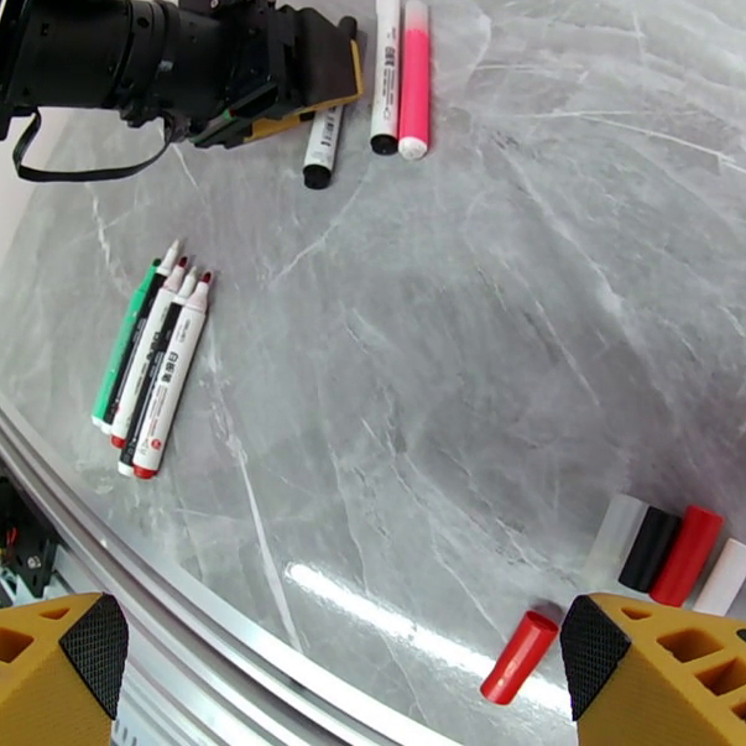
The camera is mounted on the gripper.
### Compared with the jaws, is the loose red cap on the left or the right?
Right.

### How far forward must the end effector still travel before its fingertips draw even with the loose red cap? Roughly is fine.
4 centimetres.

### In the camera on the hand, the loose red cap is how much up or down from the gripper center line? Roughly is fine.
9 centimetres down.

